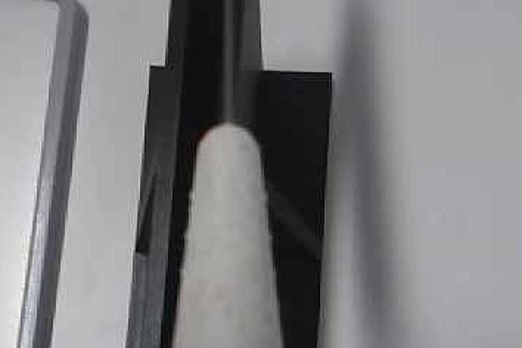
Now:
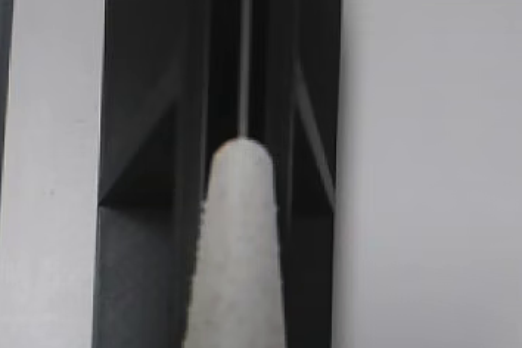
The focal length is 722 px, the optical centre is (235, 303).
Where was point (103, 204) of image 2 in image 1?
[139, 251]
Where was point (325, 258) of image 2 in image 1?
[313, 298]
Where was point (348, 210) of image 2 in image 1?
[335, 259]
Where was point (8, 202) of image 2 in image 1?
[67, 250]
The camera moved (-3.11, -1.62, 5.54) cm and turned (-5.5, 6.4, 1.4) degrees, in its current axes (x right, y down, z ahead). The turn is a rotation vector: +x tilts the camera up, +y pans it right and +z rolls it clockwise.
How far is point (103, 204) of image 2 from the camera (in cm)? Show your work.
In image 1: (139, 251)
Lens distortion: small
Corrected for the turn = (139, 251) rotated by (5.5, -6.4, -1.4) degrees = (51, 182)
Parallax in x = 51 - 103 = -52 px
Pixels from centre = 51 - 235 = -184 px
Depth = (focal length * move right - pixels from centre * move ahead) / parallax = (722 * (-3.11) - (-184) * 5.54) / (-52) = (-2245.42 - (-1019.36)) / (-52) = -1226.06 / (-52) = 23.6 cm
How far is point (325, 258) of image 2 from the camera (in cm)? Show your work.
In image 1: (313, 298)
Lens distortion: small
Corrected for the turn = (313, 298) rotated by (5.5, -6.4, -1.4) degrees = (231, 228)
Parallax in x = 231 - 325 = -94 px
Pixels from centre = 231 - 235 = -4 px
Depth = (focal length * move right - pixels from centre * move ahead) / parallax = (722 * (-3.11) - (-4) * 5.54) / (-94) = (-2245.42 - (-22.16)) / (-94) = -2223.26 / (-94) = 23.7 cm
